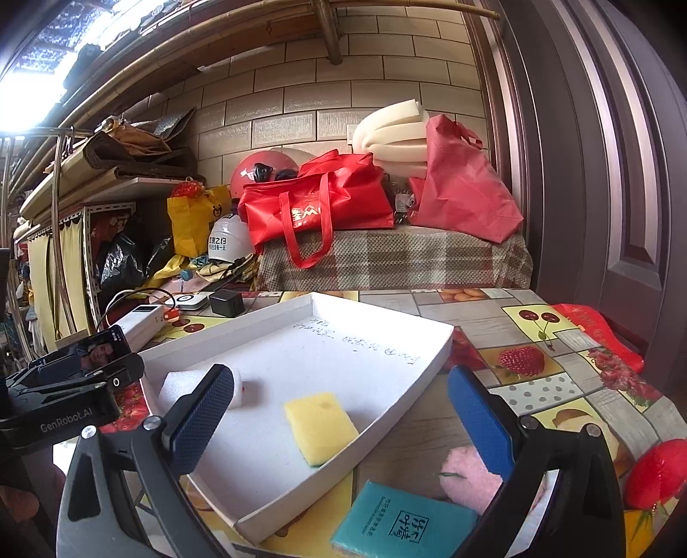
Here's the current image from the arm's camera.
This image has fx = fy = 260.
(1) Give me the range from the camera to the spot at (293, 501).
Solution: Somewhere near 11.6 cm.
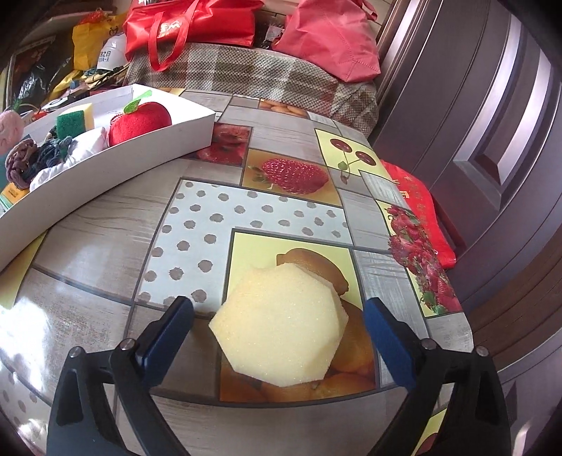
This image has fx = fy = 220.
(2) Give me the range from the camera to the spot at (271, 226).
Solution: Somewhere near 17.4 cm.
